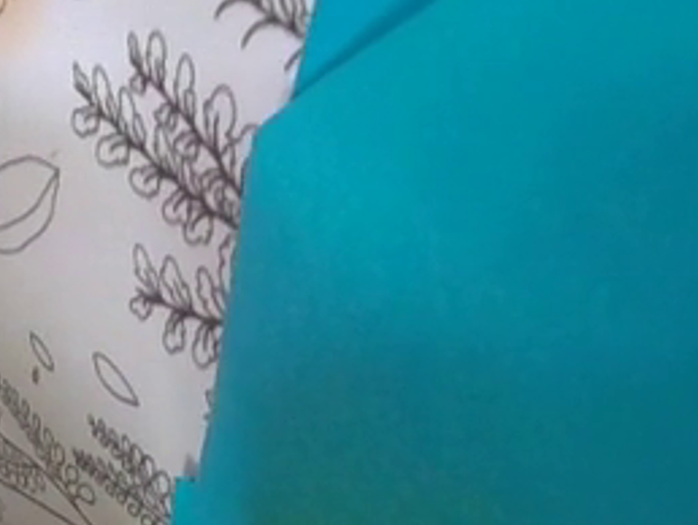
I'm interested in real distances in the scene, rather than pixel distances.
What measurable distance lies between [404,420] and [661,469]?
1.8 cm

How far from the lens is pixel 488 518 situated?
0.067 metres

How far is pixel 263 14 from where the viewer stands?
72 millimetres

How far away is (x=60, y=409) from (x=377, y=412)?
0.164 feet

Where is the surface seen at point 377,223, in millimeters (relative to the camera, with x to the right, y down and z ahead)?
(2, -2, 66)

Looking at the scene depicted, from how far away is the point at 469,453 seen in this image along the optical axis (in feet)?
0.220

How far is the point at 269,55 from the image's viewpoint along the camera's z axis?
0.239 feet

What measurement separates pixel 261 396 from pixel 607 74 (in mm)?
37

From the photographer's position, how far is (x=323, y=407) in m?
0.075

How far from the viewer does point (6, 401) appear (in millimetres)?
118

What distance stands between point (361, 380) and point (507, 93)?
23 millimetres

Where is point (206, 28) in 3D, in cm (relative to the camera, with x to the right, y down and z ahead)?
(-1.0, -1.7, 7.7)

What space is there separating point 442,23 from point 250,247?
0.023m

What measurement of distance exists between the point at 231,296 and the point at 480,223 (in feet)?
0.083

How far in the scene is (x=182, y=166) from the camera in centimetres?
8.3

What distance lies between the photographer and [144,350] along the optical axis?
9.4cm

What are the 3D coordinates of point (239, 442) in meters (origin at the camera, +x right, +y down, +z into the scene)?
(-0.009, 0.014, 0.083)

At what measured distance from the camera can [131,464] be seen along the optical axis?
10.2 cm
